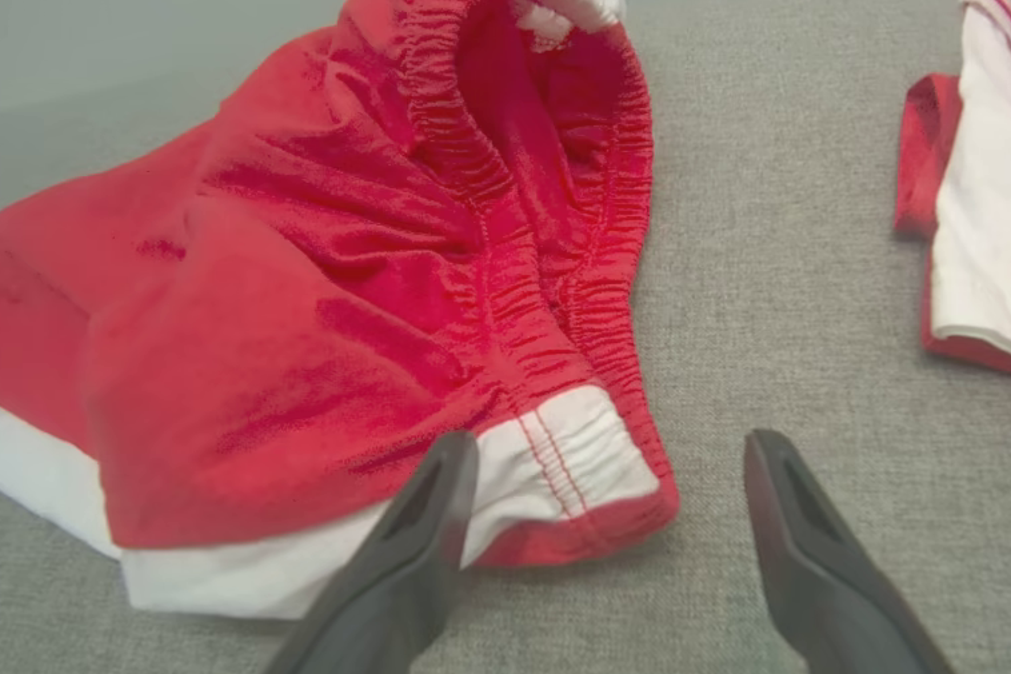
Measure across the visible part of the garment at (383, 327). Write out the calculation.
True span ~ 19.6 cm
Edge pixels: (74, 533), (651, 151)
Span in pixels = sqrt((651 - 74)**2 + (533 - 151)**2) = 692 px
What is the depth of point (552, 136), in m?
0.20
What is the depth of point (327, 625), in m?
0.07
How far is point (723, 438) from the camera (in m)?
0.16
